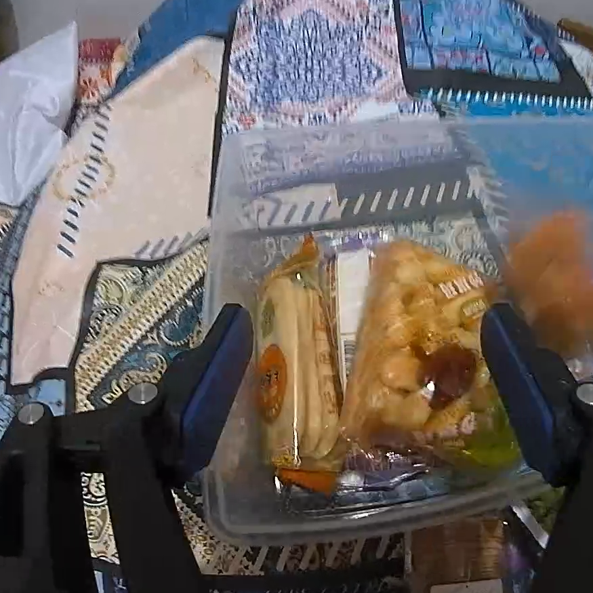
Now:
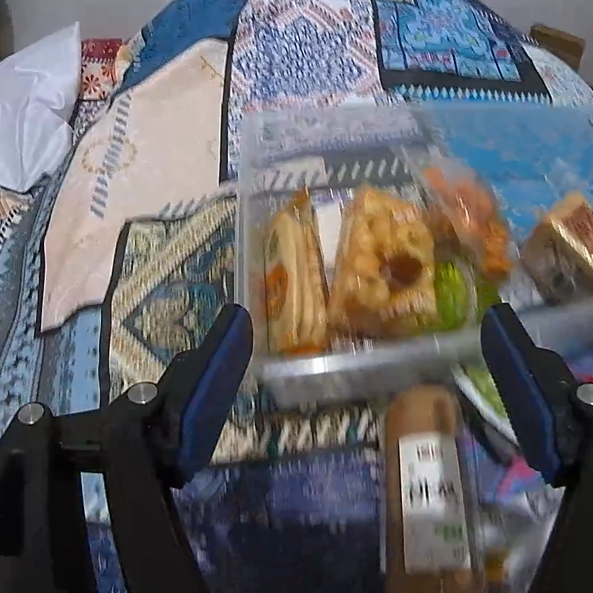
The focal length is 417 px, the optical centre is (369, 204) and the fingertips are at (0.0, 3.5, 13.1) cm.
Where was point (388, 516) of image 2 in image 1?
out of view
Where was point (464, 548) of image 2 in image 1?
out of view
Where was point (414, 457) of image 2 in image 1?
out of view
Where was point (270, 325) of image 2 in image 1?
[264, 429]
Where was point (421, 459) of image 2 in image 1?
out of view
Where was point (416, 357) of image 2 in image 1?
[461, 503]
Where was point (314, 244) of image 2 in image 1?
[323, 320]
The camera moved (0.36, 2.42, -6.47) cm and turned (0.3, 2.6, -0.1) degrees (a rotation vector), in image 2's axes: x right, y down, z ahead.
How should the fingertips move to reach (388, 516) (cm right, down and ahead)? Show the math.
In image 1: out of view, so can't triangulate
Depth by eye ≈ 13.3 cm
Right of the camera ≈ 0.8 cm
Down from the camera ≈ 12.6 cm
From the fingertips = (right, down, depth) − fingertips = (0.8, 12.6, 13.3) − (0.0, 3.5, 13.1) = (0.8, 9.1, 0.2) cm
Between the fingers? no
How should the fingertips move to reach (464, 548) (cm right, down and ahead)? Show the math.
In image 1: out of view, so can't triangulate
Depth by eye ≈ 11.2 cm
Right of the camera ≈ 3.5 cm
Down from the camera ≈ 12.8 cm
From the fingertips = (right, down, depth) − fingertips = (3.5, 12.8, 11.2) − (0.0, 3.5, 13.1) = (3.5, 9.3, -1.9) cm
Between the fingers? no
